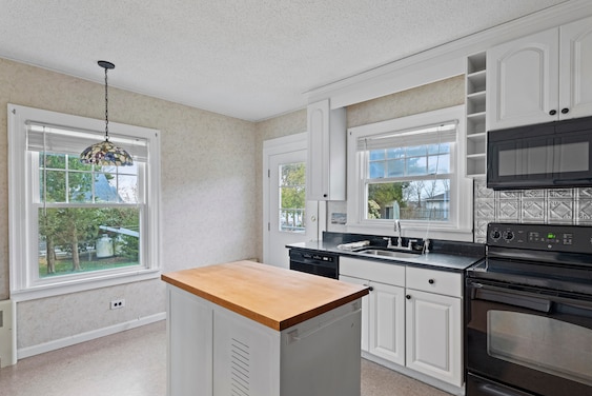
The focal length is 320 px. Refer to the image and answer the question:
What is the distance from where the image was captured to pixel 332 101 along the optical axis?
3420mm

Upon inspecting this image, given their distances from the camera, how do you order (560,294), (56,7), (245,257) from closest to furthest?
(560,294)
(56,7)
(245,257)

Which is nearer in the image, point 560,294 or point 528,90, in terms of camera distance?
point 560,294

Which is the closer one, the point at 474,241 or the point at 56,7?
the point at 56,7

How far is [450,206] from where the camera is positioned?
282 centimetres

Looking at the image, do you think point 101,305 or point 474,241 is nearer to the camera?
point 474,241

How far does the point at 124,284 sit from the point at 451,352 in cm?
321

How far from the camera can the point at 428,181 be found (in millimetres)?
3001

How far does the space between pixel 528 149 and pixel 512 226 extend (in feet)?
1.93

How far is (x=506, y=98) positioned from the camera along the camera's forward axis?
7.33ft

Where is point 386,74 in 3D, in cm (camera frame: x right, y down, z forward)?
(84, -114, 297)

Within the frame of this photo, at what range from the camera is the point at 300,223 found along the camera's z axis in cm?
421

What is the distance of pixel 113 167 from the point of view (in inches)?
136

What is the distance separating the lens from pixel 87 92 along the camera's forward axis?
324 centimetres

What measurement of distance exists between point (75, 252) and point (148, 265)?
73 centimetres

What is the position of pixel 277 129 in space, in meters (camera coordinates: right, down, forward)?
(-0.26, -0.96, 4.51)

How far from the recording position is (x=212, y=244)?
4.27 meters

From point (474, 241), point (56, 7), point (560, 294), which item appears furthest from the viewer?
point (474, 241)

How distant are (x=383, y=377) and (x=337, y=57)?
265 cm

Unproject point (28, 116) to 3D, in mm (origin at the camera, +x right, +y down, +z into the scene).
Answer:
(-2354, -715, 2874)

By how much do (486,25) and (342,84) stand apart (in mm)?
1329

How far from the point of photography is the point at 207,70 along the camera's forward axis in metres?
3.00

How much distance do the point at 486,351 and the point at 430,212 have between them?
1295 mm
